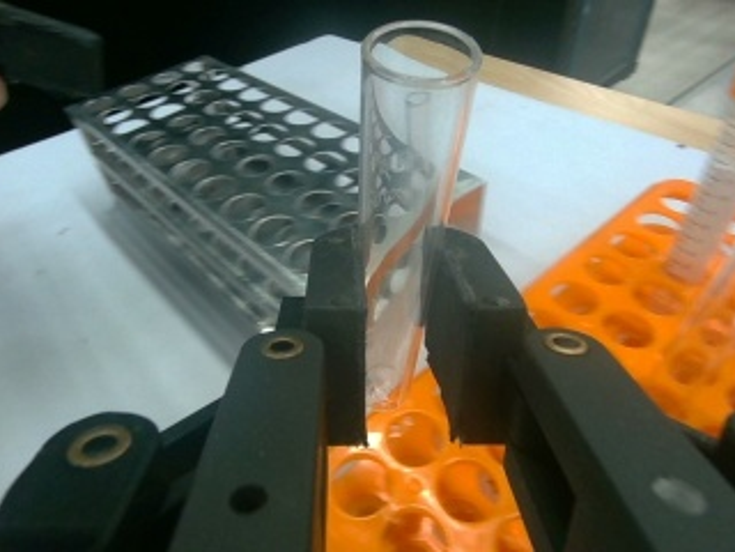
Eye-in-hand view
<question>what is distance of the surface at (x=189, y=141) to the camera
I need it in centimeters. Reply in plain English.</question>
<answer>The depth of the surface at (x=189, y=141) is 25.9 cm.</answer>
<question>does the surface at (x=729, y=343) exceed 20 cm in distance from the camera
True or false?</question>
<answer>false</answer>
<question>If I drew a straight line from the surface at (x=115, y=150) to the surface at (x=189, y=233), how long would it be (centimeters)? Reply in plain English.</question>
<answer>A string stretched from the surface at (x=115, y=150) to the surface at (x=189, y=233) would measure 7.0 cm.</answer>
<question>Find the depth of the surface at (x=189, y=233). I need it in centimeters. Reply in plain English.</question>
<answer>The distance from the camera to the surface at (x=189, y=233) is 25.1 cm.</answer>
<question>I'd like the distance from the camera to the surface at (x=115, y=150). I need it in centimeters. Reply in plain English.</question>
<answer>In this image, the depth of the surface at (x=115, y=150) is roughly 27.0 cm.</answer>
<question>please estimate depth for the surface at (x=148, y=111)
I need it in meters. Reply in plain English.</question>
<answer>The distance from the camera to the surface at (x=148, y=111) is 0.291 m.</answer>
